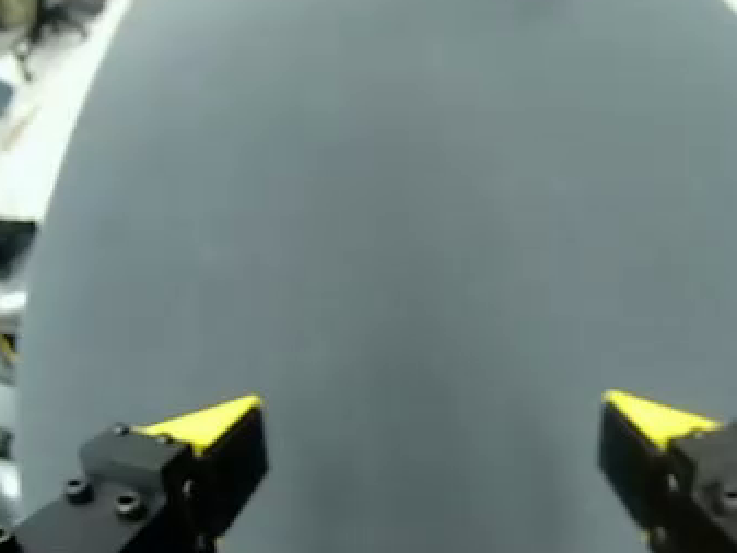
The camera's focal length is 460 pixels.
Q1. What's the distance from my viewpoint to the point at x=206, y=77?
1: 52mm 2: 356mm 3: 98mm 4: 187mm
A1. 2

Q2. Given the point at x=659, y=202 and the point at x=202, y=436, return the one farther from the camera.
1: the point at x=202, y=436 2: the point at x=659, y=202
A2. 2

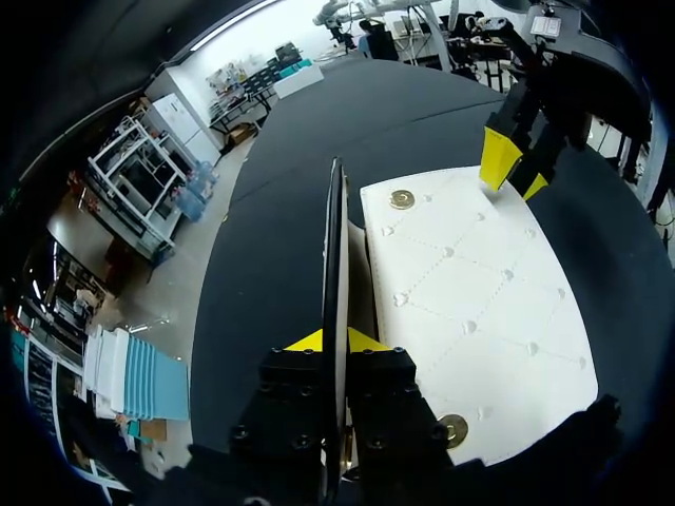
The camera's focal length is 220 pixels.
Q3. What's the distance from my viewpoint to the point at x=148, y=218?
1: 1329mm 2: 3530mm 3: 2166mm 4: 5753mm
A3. 3

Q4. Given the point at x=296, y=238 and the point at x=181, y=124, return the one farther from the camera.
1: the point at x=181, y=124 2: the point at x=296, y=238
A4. 1

